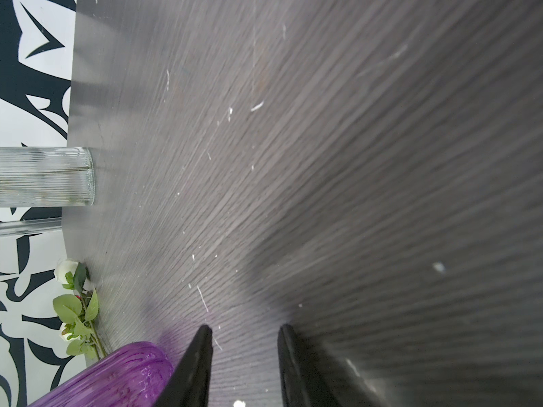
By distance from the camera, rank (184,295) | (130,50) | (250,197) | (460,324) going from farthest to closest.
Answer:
(130,50) > (184,295) > (250,197) > (460,324)

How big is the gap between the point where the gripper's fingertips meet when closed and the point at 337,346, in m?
0.035

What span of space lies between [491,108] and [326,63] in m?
0.044

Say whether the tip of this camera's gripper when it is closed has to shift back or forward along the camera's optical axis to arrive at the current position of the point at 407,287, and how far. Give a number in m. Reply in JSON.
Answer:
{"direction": "back", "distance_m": 0.026}

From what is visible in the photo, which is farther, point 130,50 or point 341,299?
point 130,50

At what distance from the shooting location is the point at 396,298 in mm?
69

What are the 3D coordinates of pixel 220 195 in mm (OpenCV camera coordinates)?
(-28, -4, 120)

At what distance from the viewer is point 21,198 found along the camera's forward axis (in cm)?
27.8

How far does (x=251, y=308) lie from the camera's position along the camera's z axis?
0.111 m

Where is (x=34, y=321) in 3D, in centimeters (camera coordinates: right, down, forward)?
(-68.8, 32.0, 59.2)

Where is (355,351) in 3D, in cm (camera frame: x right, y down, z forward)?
(2.8, 4.6, 7.8)

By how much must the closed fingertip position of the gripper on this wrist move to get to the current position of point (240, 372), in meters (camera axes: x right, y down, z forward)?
(-0.007, 0.034, 0.027)

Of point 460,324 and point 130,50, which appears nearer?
point 460,324

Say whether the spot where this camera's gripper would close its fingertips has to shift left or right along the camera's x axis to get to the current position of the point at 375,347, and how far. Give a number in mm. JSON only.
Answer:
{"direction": "right", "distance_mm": 42}

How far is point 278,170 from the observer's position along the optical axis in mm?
94

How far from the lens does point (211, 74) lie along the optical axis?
11.7 cm

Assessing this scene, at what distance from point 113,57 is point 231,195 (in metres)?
0.229

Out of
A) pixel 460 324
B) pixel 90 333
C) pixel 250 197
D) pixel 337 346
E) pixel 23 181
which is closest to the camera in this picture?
pixel 460 324

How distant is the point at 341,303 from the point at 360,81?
0.220 feet

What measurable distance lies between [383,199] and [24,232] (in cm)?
100.7

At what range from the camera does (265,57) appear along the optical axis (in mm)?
93

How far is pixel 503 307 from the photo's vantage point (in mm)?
55

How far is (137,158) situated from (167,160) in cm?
6.4

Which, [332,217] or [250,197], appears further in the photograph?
[250,197]

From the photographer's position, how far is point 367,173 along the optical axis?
0.072 m

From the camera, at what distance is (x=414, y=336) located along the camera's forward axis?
6.7cm

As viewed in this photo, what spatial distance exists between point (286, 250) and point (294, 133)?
1.71 inches
